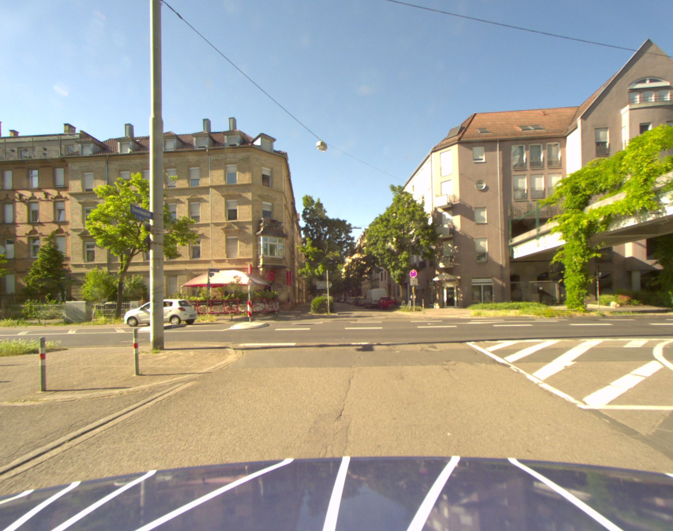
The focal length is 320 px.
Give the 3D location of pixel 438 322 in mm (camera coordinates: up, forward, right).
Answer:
(-2884, 15924, 5172)

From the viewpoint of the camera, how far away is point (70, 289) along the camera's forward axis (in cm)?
3322

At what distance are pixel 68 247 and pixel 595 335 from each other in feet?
140

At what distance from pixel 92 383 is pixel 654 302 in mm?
31435

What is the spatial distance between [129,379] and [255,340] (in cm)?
471

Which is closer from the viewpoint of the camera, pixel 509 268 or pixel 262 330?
pixel 262 330

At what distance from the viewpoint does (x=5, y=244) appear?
34.6 metres

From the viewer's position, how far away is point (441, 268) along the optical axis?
100 feet

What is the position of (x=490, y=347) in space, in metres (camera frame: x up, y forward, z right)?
(-2.24, 8.51, 4.24)

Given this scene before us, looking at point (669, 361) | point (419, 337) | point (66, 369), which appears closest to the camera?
point (669, 361)

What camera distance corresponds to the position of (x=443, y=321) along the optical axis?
16545 millimetres

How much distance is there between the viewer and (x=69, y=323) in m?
22.0

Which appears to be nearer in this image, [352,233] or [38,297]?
[38,297]

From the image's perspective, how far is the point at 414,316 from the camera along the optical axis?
2048 centimetres

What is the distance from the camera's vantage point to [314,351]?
343 inches

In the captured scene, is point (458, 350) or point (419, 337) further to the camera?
point (419, 337)

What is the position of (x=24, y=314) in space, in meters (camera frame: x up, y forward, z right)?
(-4.09, 27.23, -25.54)

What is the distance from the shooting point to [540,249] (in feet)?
80.3

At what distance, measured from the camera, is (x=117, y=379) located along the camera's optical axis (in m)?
6.48

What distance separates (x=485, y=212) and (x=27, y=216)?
148 ft

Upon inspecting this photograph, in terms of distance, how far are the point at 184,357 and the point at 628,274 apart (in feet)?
108

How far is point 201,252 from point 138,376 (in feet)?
90.8

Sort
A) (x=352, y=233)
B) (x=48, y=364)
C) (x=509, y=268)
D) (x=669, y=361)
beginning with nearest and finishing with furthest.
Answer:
(x=669, y=361) < (x=48, y=364) < (x=509, y=268) < (x=352, y=233)
